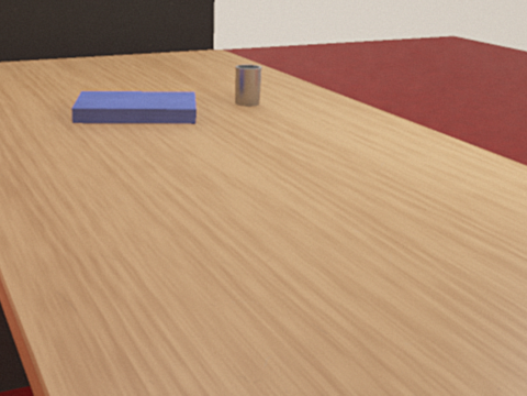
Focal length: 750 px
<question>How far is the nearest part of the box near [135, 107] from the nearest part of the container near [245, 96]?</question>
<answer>2 inches.</answer>
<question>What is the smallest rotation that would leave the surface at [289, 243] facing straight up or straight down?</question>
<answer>0 deg.</answer>
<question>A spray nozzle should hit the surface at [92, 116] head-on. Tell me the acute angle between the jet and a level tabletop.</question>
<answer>0 deg.</answer>
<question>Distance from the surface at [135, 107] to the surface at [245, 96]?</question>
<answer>7 inches.</answer>
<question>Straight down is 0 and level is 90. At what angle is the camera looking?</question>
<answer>70 deg.</answer>
